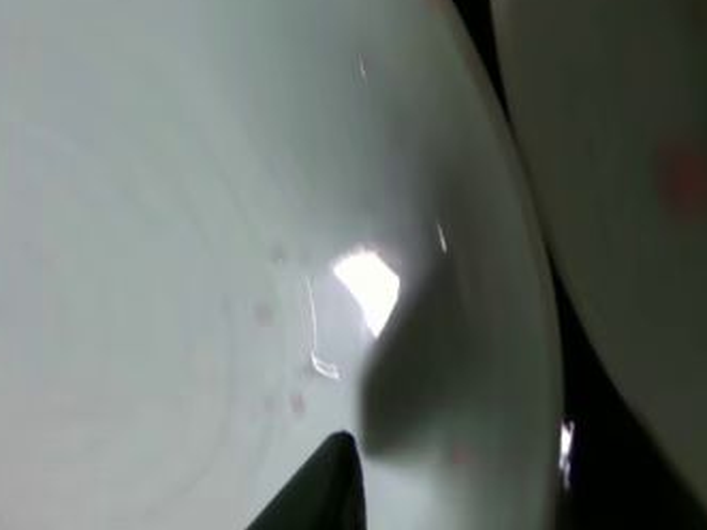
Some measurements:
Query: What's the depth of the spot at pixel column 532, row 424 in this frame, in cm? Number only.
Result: 9.1
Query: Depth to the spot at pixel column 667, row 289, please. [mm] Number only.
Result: 79
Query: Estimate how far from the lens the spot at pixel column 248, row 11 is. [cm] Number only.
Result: 8.7
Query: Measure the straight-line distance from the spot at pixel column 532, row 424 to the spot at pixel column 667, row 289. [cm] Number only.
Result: 2.6
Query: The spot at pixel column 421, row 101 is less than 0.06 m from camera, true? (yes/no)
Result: no
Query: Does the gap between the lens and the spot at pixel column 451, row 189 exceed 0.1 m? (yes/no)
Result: no
